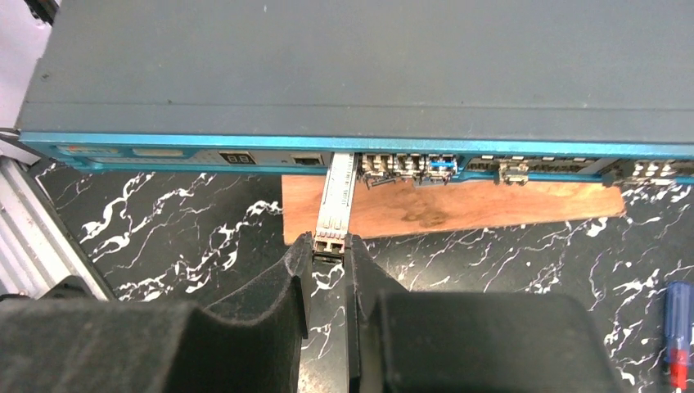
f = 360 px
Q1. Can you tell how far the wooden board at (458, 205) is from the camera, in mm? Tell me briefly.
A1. The distance between the lens and the wooden board at (458, 205) is 455 mm.

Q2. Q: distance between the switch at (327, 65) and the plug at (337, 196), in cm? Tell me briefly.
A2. The distance of the switch at (327, 65) from the plug at (337, 196) is about 6.5 cm.

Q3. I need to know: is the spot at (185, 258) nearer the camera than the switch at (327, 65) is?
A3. No

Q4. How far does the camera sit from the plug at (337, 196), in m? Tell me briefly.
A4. From where the picture was taken, the plug at (337, 196) is about 0.147 m away.

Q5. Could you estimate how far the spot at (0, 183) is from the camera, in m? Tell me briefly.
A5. The spot at (0, 183) lies at roughly 0.491 m from the camera.

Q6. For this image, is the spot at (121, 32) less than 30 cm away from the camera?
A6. Yes

